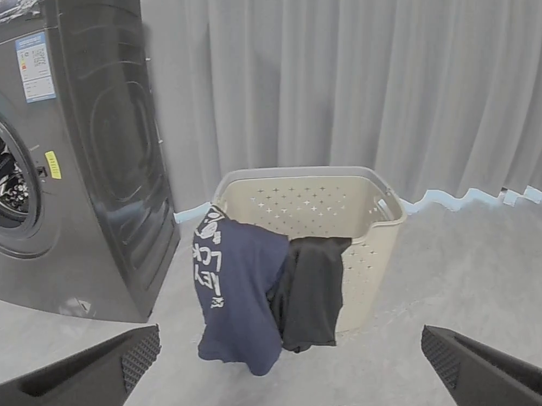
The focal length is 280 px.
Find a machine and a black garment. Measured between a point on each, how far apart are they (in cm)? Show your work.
Machine: at (34, 146), depth ≈ 41.3 cm
Black garment: at (306, 299), depth ≈ 50.1 cm
Gap across the image ≈ 57.7 cm
Depth gap = 50.1 - 41.3 = 8.8 cm
Total distance = √(gap across the image² + depth gap²) = √(57.7² + 8.8²) = 58.4 cm
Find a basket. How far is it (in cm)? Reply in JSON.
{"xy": [353, 204], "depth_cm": 74.4}
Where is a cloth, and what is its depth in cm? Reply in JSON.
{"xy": [237, 258], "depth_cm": 45.9}
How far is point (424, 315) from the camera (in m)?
0.694
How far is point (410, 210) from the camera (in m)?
1.173
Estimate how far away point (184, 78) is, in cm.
92.8
